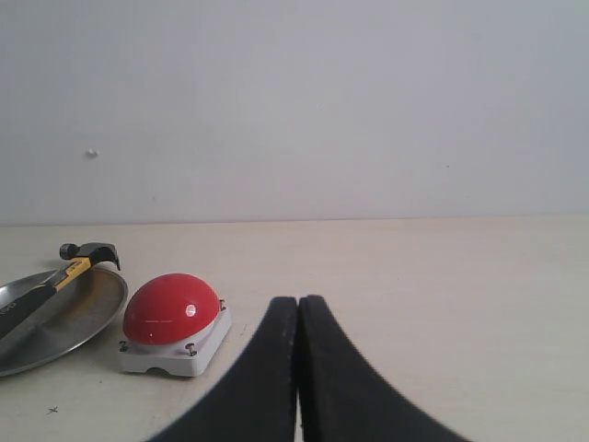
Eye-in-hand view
Q1. I'd like the distance from the camera to point column 386, row 207.
A1. Maybe 729 mm.

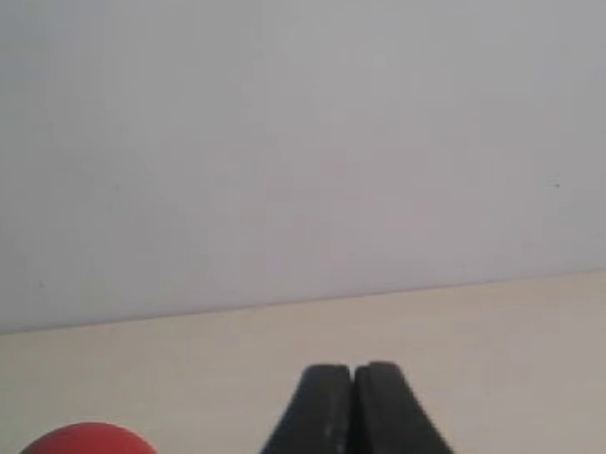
Q2. I'd like the distance from the camera to point column 165, row 325.
A2. Maybe 747 mm.

